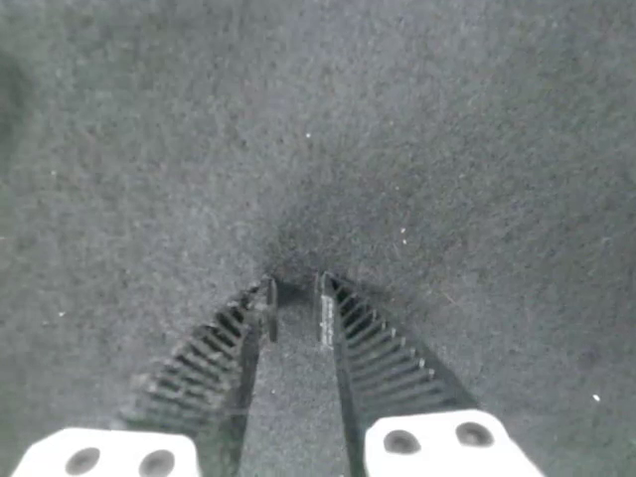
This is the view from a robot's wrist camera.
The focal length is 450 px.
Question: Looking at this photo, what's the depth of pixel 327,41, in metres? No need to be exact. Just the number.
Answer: 0.10

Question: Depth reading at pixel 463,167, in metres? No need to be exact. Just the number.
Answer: 0.11

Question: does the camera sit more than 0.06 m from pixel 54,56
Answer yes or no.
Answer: yes

